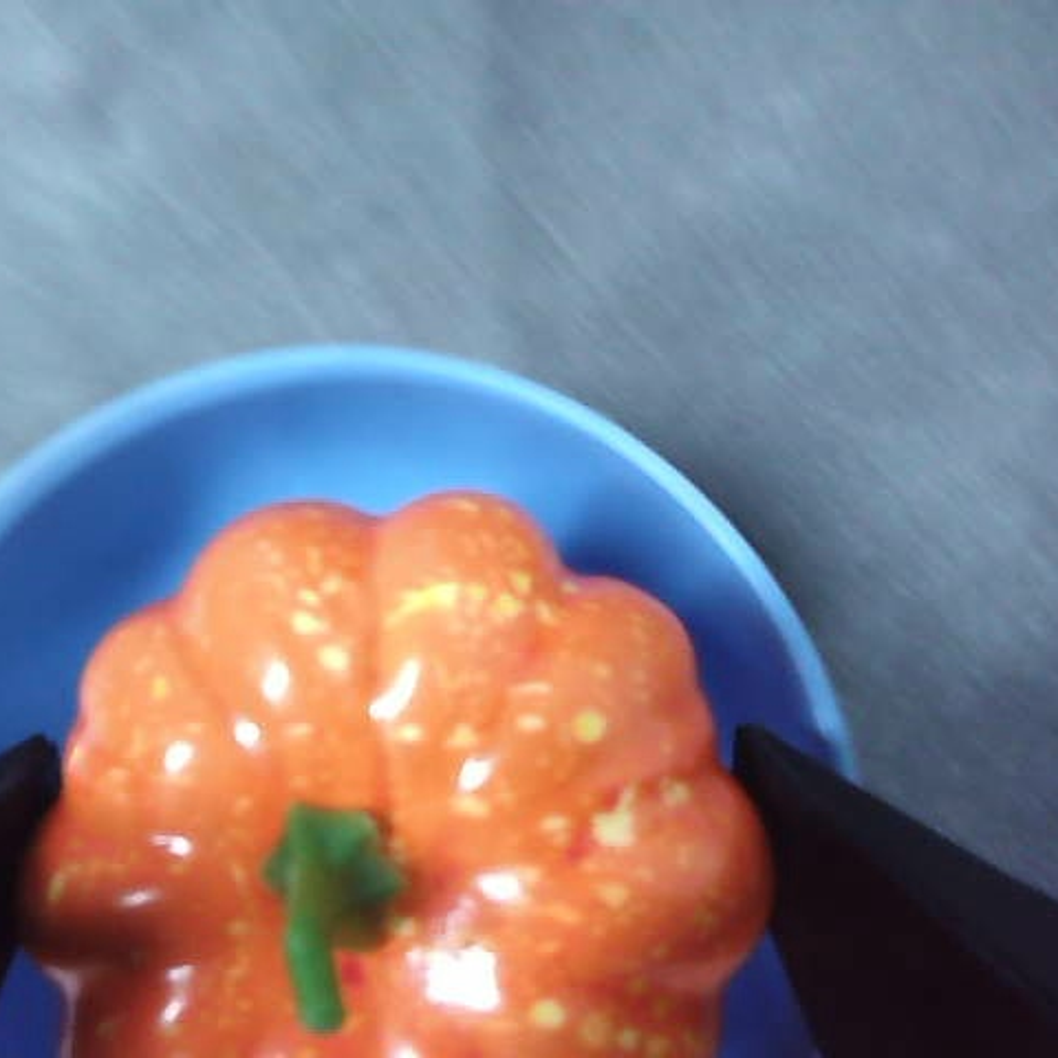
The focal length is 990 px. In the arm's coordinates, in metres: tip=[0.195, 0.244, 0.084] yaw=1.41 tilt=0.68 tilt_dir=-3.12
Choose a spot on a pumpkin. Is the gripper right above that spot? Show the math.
Pumpkin: at (400, 774)
Spot straight below the gripper: (402, 764)
Offset right in the image ≈ 0.003 m
Offset up in the image ≈ -0.002 m
Image right, in the arm's axes = (cos(yaw), sin(yaw)) = (cos(1.41), sin(1.41)) = (0.160, 0.987)
Image up, in the arm's axes = (-sin(yaw), cos(yaw)) = (-0.987, 0.160)
Move = offset right × image right + offset up × image up = 0.003 × (0.160, 0.987) + (-0.002) × (-0.987, 0.160) = (0.002, 0.003) m
Target = tip + move = (0.195, 0.244) + (0.002, 0.003) = (0.197, 0.247) m
Distance to move = √(0.002² + 0.003²) = 0.004 m
Lined up (within 0.02 m)? 0.004 < 0.02, so yes
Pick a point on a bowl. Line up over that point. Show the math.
Bowl: at (3, 616)
Spot straight below the gripper: (402, 764)
Offset right in the image ≈ -0.062 m
Offset up in the image ≈ 0.022 m
Image right, in the arm's axes = (cos(yaw), sin(yaw)) = (cos(1.41), sin(1.41)) = (0.160, 0.987)
Image up, in the arm's axes = (-sin(yaw), cos(yaw)) = (-0.987, 0.160)
Move = offset right × image right + offset up × image up = -0.062 × (0.160, 0.987) + 0.022 × (-0.987, 0.160) = (-0.032, -0.058) m
Target = tip + move = (0.195, 0.244) + (-0.032, -0.058) = (0.163, 0.186) m
Distance to move = √((-0.032)² + (-0.058)²) = 0.066 m
Already lined up (within 0.02 m)? 0.066 ≥ 0.02, so no
